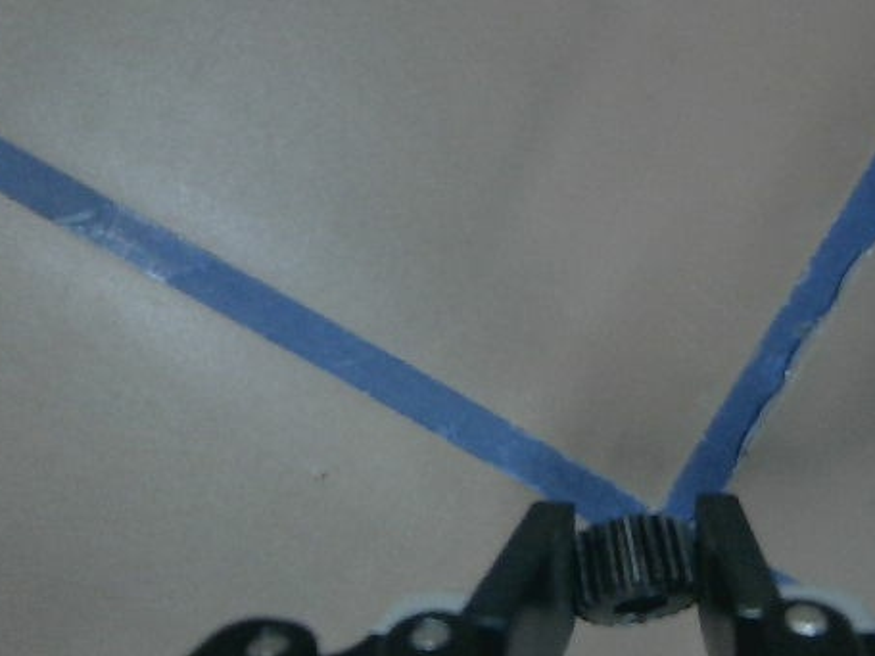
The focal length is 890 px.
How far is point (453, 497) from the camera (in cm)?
19.0
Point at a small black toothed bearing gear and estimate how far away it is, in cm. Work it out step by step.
Location: (634, 559)
Edges: (636, 516), (636, 622)
Apparent span = 622 - 516 = 106 px
Actual span: about 1.7 cm
Distance = focal length * actual span / apparent span = 890 * 1.7 / 106 = 14.3 cm
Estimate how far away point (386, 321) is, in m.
0.187
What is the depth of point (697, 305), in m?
0.188
